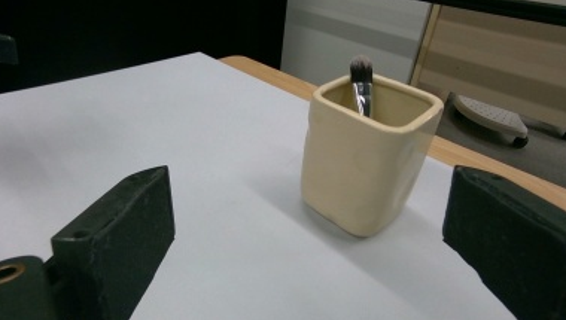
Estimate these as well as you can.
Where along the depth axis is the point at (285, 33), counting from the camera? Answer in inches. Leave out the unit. 68.2
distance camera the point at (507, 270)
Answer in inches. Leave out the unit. 3.0
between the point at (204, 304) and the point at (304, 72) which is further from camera point at (304, 72)
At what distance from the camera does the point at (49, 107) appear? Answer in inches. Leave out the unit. 16.3
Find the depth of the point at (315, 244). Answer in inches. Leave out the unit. 10.3
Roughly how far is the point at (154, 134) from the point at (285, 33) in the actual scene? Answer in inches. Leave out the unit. 59.4
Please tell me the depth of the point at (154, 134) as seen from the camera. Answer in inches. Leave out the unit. 14.9
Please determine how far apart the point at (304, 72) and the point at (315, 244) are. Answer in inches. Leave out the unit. 62.9
